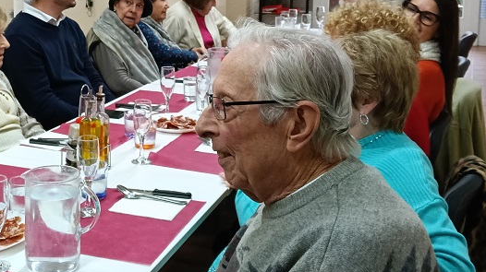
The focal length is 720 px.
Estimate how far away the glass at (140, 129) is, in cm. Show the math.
Endpoints: (142, 103), (140, 164)
Actual span ≈ 18.5 cm
Span in the image = √((142 − 140)² + (164 − 103)²) = 61 px
Distance = focal length × actual span ÷ span in the image = 720 × 18.5 ÷ 61 = 218.4 cm
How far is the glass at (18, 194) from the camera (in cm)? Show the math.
Endpoints: (17, 175), (17, 216)
Actual span ≈ 10.6 cm
Span in the image = 216 − 175 = 41 px
Distance = focal length × actual span ÷ span in the image = 720 × 10.6 ÷ 41 = 186.1 cm
